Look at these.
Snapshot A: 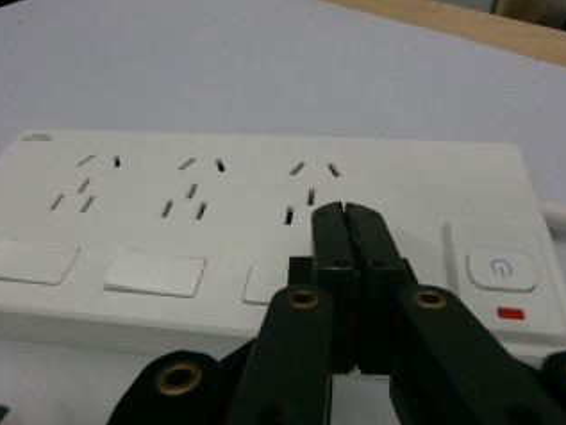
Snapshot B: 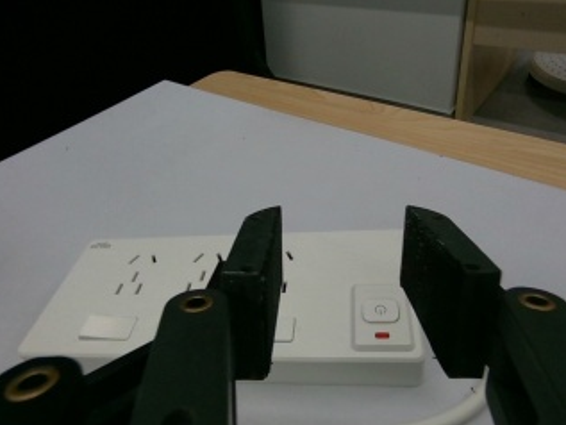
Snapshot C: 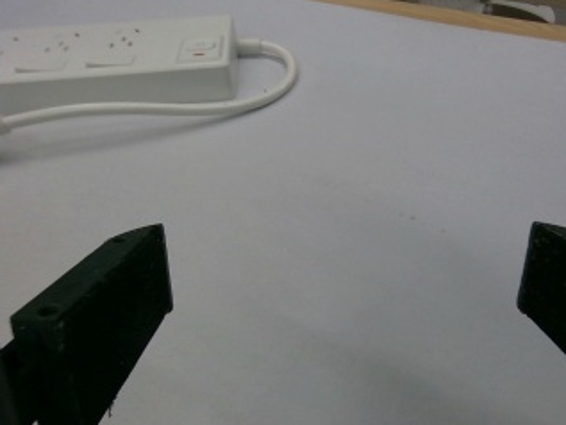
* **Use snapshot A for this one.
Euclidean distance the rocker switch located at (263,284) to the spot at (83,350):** 70mm
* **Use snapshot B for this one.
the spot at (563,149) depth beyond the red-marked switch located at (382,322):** 146mm
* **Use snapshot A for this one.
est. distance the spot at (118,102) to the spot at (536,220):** 226mm
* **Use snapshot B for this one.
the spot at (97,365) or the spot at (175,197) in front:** the spot at (97,365)
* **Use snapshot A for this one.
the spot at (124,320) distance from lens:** 114mm
